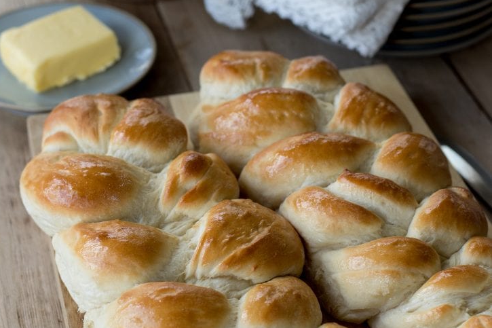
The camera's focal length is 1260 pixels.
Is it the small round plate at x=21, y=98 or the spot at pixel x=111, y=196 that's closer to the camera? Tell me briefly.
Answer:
Should be the spot at pixel x=111, y=196.
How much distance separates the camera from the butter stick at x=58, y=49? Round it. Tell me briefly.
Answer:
The camera is 41 inches from the butter stick at x=58, y=49.
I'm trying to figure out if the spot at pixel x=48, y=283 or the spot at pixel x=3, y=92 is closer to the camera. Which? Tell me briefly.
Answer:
That's the spot at pixel x=48, y=283.
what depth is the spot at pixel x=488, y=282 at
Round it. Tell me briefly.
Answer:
The depth is 32 inches.
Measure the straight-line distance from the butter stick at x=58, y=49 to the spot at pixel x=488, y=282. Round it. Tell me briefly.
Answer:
Somewhere around 16 inches.
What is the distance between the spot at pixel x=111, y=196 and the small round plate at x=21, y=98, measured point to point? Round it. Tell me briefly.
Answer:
Looks like 8 inches.
